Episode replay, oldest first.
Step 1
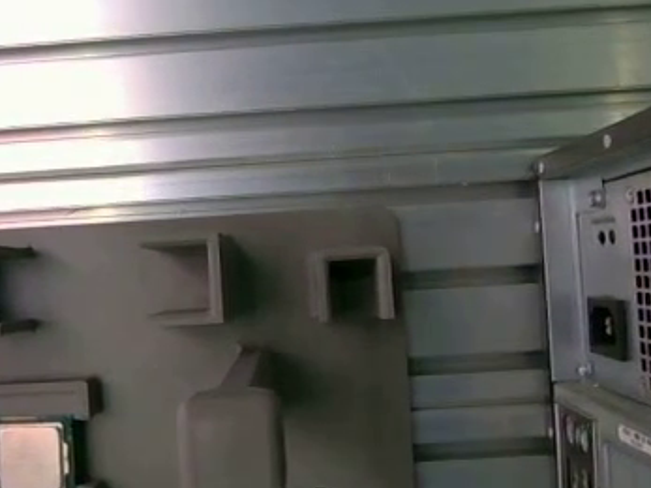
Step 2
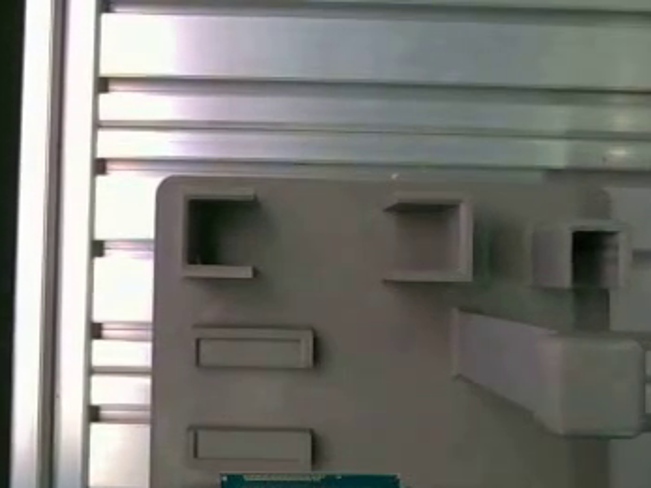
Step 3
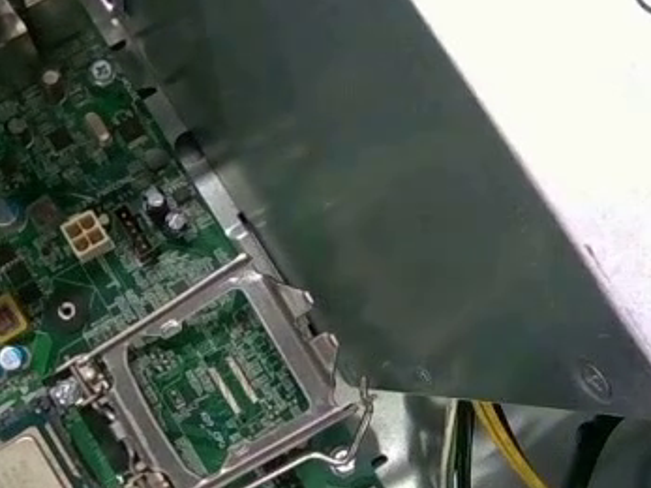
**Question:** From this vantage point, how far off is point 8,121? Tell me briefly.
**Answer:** Roughly 198 mm from the viewpoint.

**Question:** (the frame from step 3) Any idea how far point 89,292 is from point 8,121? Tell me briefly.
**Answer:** About 52 mm apart.

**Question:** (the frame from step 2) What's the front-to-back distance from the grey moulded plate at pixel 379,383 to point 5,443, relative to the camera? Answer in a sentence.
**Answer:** Point 5,443 is farther by 797 mm.

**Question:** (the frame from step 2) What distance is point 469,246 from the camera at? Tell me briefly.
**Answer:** Looks like 322 mm.

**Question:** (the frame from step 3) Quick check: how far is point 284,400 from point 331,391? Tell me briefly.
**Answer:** Roughly 14 mm in a straight line.

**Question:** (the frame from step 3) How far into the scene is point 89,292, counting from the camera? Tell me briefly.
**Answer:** Around 205 mm.

